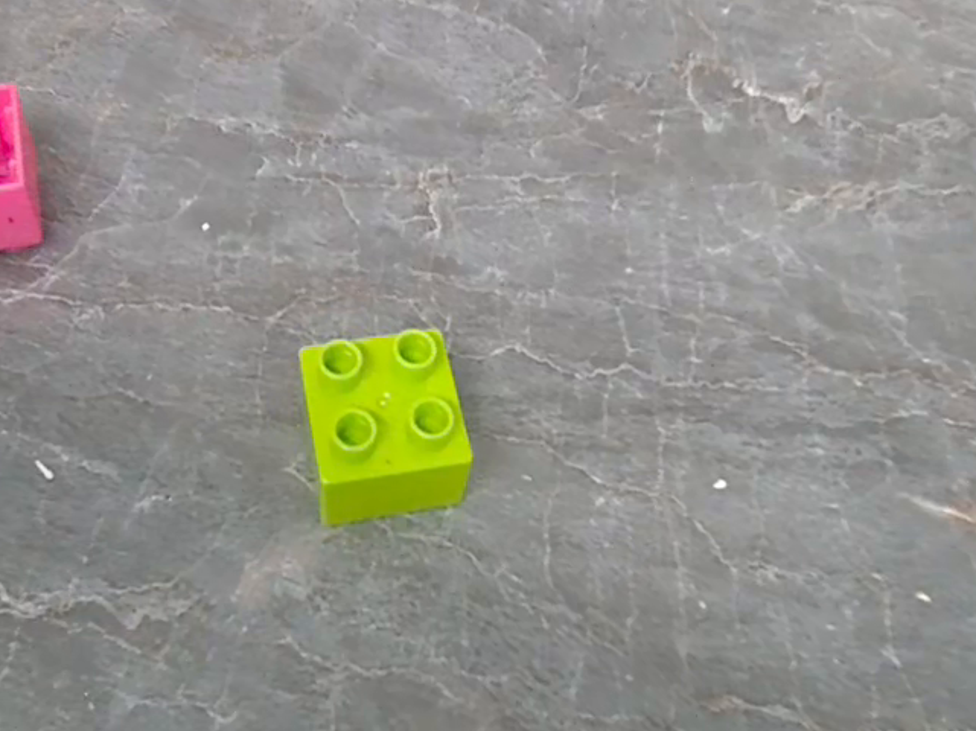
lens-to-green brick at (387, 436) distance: 211mm
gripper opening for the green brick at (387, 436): 31mm
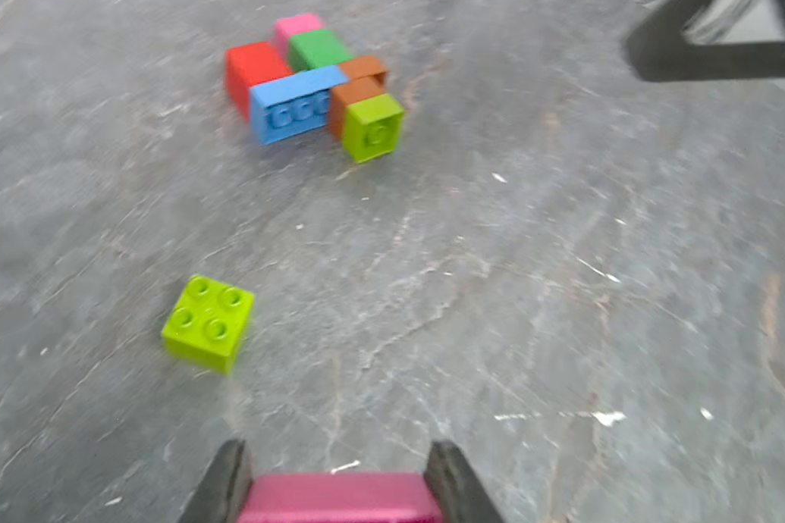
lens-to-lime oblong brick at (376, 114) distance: 320mm
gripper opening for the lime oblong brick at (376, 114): 42mm
